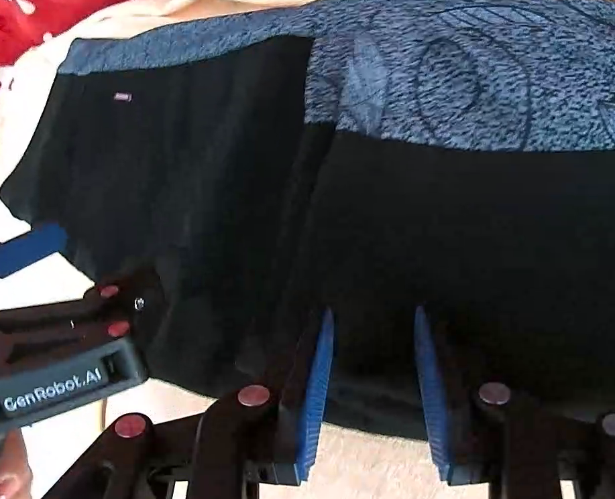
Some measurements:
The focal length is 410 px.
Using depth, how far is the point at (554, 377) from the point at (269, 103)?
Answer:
16.9cm
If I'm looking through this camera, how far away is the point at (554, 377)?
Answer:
9.9cm
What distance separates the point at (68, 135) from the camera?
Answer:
31.0cm
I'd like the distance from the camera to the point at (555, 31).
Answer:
12.2cm
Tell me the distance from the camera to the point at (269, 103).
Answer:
19.2cm
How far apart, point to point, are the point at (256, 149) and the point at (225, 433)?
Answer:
14.4cm
